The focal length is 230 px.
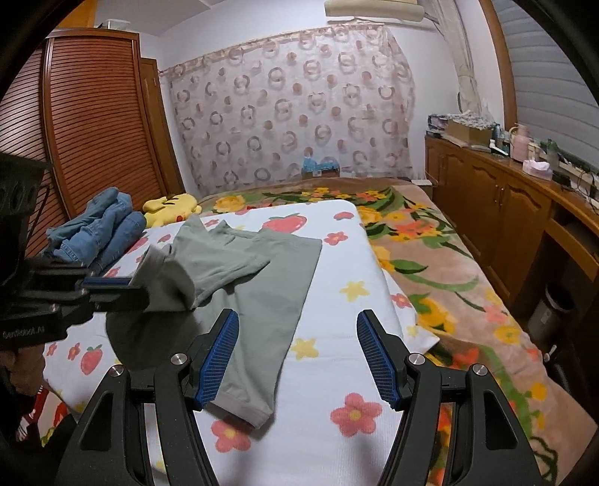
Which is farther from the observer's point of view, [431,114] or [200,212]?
[431,114]

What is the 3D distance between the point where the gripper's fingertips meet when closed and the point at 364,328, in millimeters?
40

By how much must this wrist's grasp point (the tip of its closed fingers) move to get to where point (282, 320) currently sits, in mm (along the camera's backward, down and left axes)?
(-96, 25, 15)

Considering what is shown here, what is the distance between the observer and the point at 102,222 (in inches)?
14.43

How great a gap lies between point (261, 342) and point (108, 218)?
452mm

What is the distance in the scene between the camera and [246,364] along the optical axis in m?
0.18

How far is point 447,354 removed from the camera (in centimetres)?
38.0

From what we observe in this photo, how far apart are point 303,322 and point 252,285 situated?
0.08 meters

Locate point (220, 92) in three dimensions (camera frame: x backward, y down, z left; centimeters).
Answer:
(-166.3, -152.1, 70.5)

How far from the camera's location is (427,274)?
1.998 feet

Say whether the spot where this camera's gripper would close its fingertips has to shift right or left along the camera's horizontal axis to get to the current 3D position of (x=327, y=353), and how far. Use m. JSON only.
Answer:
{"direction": "right", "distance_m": 0.026}

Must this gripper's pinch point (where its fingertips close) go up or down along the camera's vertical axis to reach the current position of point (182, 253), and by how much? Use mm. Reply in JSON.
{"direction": "up", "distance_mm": 44}

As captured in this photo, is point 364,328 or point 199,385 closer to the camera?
point 199,385

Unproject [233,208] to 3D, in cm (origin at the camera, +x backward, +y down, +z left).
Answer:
(-129.8, -28.5, 37.1)

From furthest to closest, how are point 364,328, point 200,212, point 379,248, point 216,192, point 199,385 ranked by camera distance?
point 216,192, point 200,212, point 379,248, point 364,328, point 199,385

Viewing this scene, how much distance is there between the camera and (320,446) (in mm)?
123

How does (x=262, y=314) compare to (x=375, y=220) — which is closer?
(x=262, y=314)

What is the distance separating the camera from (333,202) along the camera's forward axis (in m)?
0.46

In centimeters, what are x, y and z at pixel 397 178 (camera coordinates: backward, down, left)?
(-189.4, -72.7, -90.9)

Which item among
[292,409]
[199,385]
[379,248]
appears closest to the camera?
[199,385]

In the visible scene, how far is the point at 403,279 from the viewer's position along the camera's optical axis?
61.4 cm

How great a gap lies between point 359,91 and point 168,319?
2.11 m

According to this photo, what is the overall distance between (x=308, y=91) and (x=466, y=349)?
2076 millimetres

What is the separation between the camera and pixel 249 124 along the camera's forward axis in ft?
6.05

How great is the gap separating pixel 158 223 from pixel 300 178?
142.7 centimetres

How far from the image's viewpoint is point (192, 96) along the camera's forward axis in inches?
65.90

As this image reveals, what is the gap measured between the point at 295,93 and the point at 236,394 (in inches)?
84.27
